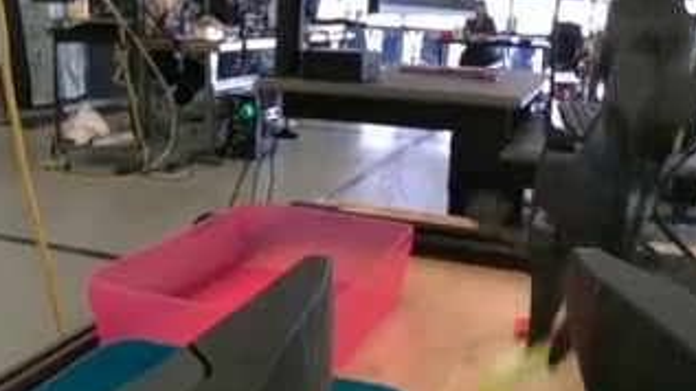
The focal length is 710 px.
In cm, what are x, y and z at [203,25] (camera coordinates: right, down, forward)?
(-89.2, -105.7, 438.6)

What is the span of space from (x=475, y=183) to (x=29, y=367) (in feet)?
2.596

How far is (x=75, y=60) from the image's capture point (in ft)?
14.604

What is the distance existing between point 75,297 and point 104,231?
668 mm

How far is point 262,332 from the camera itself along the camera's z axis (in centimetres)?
7.9

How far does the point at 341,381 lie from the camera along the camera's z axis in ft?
1.314

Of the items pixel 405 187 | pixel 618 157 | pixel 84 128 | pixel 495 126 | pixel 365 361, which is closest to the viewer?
pixel 618 157

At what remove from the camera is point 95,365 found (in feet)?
1.354

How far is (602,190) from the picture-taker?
17.58 inches

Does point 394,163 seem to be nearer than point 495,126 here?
No

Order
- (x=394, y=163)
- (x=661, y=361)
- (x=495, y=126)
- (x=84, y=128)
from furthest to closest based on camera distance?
1. (x=84, y=128)
2. (x=394, y=163)
3. (x=495, y=126)
4. (x=661, y=361)

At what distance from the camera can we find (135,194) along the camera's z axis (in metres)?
3.890

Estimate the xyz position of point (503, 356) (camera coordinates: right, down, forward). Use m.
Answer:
(0.125, 0.128, 0.573)

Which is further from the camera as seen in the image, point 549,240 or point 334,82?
point 334,82

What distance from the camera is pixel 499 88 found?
1.186 meters

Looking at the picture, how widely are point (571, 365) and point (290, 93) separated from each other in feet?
2.560

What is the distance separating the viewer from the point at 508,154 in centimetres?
112.0

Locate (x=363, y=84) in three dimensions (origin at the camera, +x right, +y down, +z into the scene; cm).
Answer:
(2.7, -18.8, 119.6)

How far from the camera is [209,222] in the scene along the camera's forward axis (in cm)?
68.4

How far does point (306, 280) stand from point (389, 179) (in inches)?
140.08

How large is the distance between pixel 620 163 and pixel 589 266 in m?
0.371

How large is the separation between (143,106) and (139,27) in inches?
19.17

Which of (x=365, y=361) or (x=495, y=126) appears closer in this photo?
(x=365, y=361)
